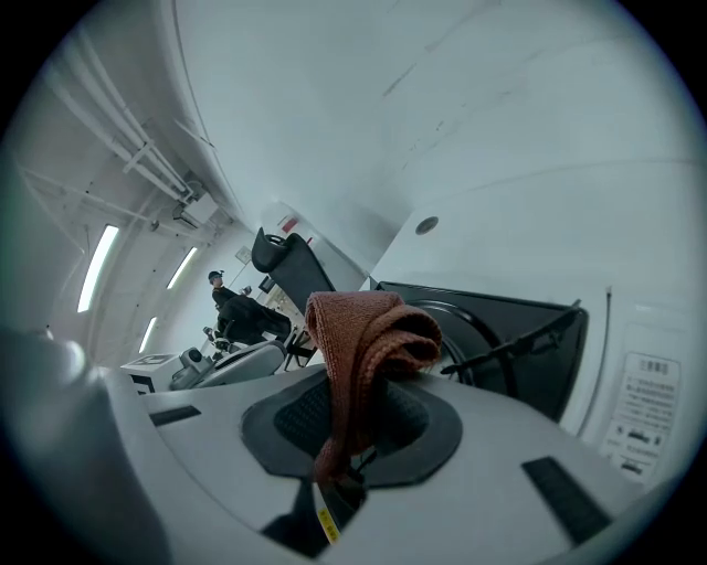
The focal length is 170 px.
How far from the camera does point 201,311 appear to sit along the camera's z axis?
11.475ft

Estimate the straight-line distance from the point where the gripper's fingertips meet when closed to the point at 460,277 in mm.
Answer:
233

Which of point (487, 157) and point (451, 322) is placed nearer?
point (451, 322)

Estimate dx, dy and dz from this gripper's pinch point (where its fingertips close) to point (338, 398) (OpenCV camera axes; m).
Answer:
(-0.002, 0.011, -0.026)

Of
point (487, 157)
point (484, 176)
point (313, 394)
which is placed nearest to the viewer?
point (313, 394)

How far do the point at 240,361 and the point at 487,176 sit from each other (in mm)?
544

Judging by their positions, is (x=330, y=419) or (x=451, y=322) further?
(x=451, y=322)

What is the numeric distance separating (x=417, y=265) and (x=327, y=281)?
46.6 centimetres

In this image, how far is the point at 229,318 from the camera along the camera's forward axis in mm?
1453

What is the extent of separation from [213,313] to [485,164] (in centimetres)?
544.9

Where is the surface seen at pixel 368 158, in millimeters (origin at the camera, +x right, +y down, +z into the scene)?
(39, -389, 450)

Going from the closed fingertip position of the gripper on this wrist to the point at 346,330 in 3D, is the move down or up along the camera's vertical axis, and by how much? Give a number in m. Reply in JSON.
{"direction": "up", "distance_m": 0.028}

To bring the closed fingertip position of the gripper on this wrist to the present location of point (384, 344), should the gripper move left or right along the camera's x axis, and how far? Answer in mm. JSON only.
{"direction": "right", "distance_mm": 22}

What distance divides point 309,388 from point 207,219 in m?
4.34

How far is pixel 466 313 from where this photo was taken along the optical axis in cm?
10.9

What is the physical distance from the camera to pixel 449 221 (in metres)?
0.34

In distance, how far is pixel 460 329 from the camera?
0.347 ft

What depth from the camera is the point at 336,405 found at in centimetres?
8.1

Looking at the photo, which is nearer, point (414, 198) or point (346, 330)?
point (346, 330)

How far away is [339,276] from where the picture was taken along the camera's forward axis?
1.40 metres

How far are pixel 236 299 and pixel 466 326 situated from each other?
200.9cm

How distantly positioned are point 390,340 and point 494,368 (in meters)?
0.07

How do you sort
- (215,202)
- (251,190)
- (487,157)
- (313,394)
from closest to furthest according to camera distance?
(313,394)
(487,157)
(251,190)
(215,202)

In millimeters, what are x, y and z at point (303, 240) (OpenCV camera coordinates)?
(-211, -170, 641)

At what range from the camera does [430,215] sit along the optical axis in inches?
16.63

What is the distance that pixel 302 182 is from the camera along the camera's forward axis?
0.79 metres

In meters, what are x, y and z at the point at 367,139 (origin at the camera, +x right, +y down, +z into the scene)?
(0.033, -0.409, 0.390)
